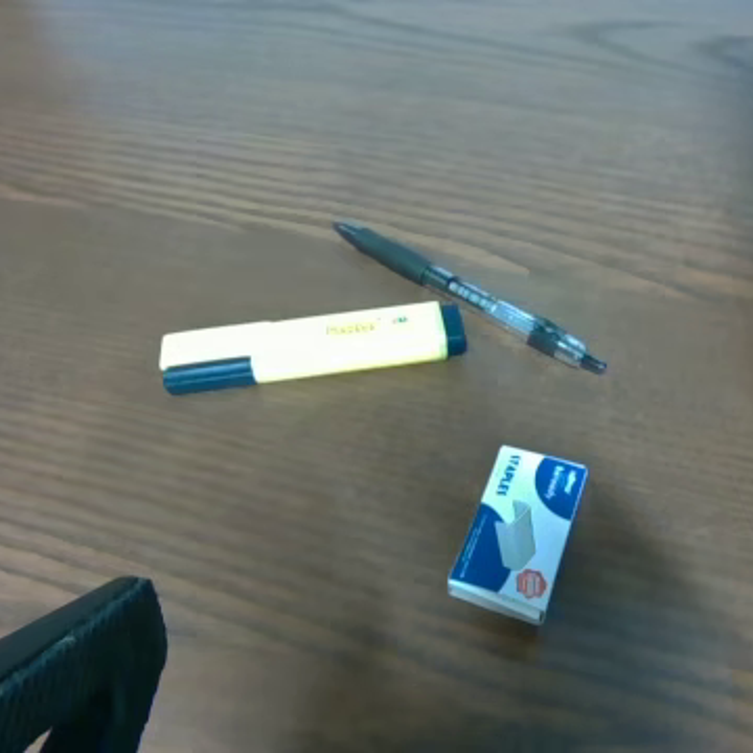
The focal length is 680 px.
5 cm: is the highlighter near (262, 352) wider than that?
no
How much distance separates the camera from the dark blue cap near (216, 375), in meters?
0.256 m
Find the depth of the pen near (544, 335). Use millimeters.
279 mm
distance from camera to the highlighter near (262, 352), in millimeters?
259 mm
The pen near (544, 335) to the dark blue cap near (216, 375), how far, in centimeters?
12.9 cm
